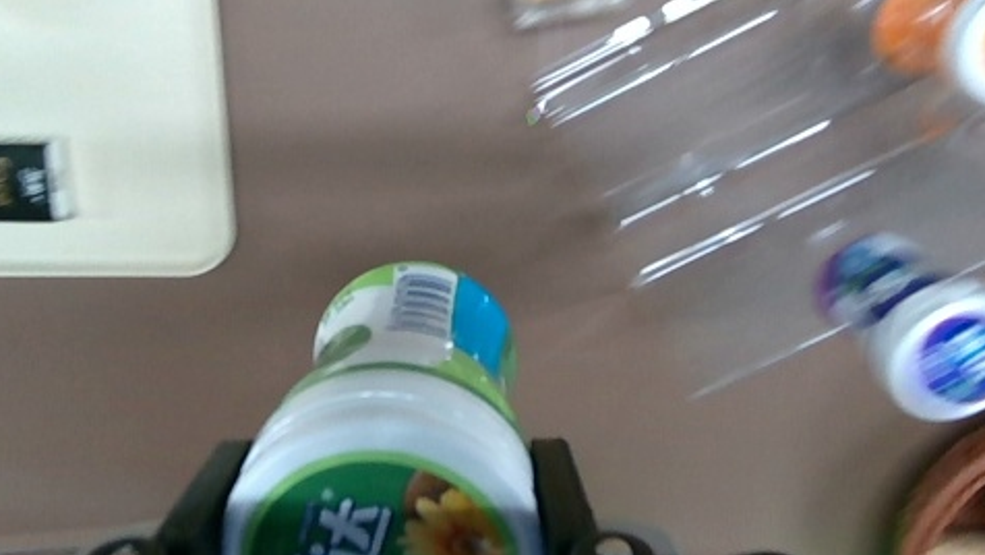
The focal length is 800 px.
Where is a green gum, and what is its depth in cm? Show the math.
Location: (387, 506)
Opposite edges: (231, 495), (529, 468)
Size in the image = sqrt((529 - 231)**2 + (495 - 468)**2) = 299 px
Physical size ~ 4.8 cm
Depth = focal length * physical size / size in the image = 800 * 4.8 / 299 = 12.8 cm
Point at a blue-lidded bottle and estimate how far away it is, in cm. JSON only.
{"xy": [944, 344], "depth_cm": 32.1}
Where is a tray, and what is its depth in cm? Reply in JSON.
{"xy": [87, 48], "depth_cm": 51.4}
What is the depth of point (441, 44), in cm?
51.6
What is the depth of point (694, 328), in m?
0.573
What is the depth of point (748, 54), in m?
0.517
